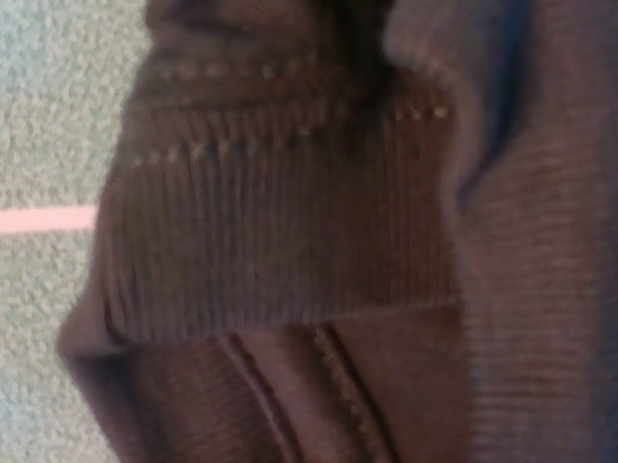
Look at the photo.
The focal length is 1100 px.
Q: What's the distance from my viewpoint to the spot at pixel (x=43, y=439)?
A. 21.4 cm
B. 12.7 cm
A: B
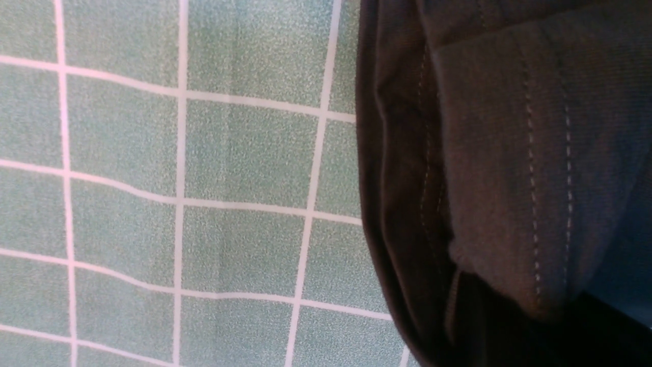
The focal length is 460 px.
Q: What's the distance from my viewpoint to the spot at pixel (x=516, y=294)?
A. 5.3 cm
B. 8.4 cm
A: B
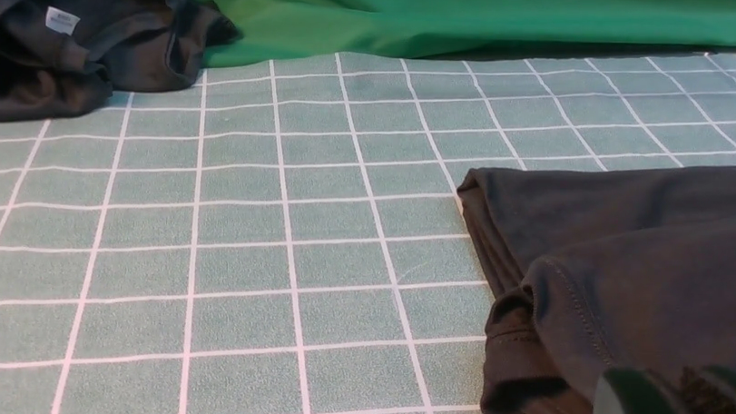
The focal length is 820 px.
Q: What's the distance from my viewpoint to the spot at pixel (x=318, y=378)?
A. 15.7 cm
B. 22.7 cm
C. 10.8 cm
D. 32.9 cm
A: D
